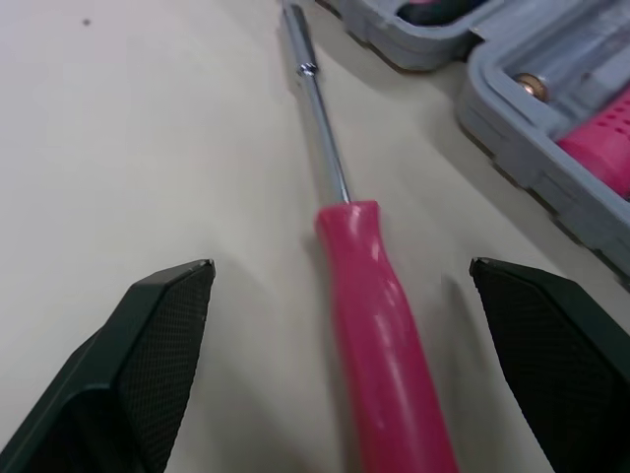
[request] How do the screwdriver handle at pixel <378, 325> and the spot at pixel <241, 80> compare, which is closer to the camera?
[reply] The screwdriver handle at pixel <378, 325>
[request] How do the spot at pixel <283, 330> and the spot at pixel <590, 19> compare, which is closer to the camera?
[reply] The spot at pixel <283, 330>
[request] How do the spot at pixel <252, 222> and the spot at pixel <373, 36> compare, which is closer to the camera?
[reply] The spot at pixel <252, 222>
